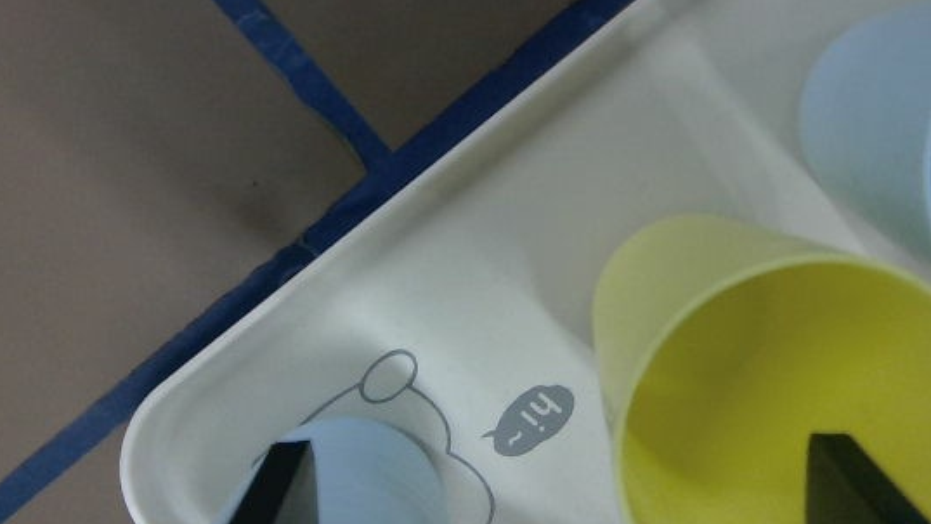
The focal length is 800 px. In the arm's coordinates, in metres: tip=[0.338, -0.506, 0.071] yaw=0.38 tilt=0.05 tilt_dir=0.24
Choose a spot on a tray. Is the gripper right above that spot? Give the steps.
Tray: at (441, 323)
Going straight down, the gripper lands at: (525, 335)
Gap right in the picture ≈ -0.024 m
Gap up in the picture ≈ 0.004 m
Picture right, in the arm's axes = (cos(yaw), sin(yaw)) = (cos(0.38), sin(0.38)) = (0.929, 0.371)
Picture up, in the arm's axes = (-sin(yaw), cos(yaw)) = (-0.371, 0.929)
Move = gap right × picture right + gap up × picture up = -0.024 × (0.929, 0.371) + 0.004 × (-0.371, 0.929) = (-0.024, -0.005) m
New position = tip + move = (0.338, -0.506) + (-0.024, -0.005) = (0.314, -0.511) m
Distance to move = √((-0.024)² + (-0.005)²) = 0.025 m
Lined up (within 0.02 m)? 0.025 ≥ 0.02, so no
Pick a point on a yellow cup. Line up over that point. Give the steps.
Yellow cup: at (744, 337)
Going straight down, the gripper lands at: (525, 335)
Gap right in the picture ≈ 0.061 m
Gap up in the picture ≈ 0.001 m
Picture right, in the arm's axes = (cos(yaw), sin(yaw)) = (cos(0.38), sin(0.38)) = (0.929, 0.371)
Picture up, in the arm's axes = (-sin(yaw), cos(yaw)) = (-0.371, 0.929)
Move = gap right × picture right + gap up × picture up = 0.061 × (0.929, 0.371) + 0.001 × (-0.371, 0.929) = (0.056, 0.024) m
New position = tip + move = (0.338, -0.506) + (0.056, 0.024) = (0.394, -0.482) m
Distance to move = √(0.056² + 0.024²) = 0.061 m
Lined up already (within 0.02 m)? 0.061 ≥ 0.02, so no
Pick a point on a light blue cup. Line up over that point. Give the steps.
Light blue cup: at (923, 103)
Going straight down, the gripper lands at: (525, 335)
Gap right in the picture ≈ 0.067 m
Gap up in the picture ≈ 0.069 m
Picture right, in the arm's axes = (cos(yaw), sin(yaw)) = (cos(0.38), sin(0.38)) = (0.929, 0.371)
Picture up, in the arm's axes = (-sin(yaw), cos(yaw)) = (-0.371, 0.929)
Move = gap right × picture right + gap up × picture up = 0.067 × (0.929, 0.371) + 0.069 × (-0.371, 0.929) = (0.037, 0.089) m
New position = tip + move = (0.338, -0.506) + (0.037, 0.089) = (0.375, -0.417) m
Distance to move = √(0.037² + 0.089²) = 0.096 m
Lined up already (within 0.02 m)? 0.096 ≥ 0.02, so no
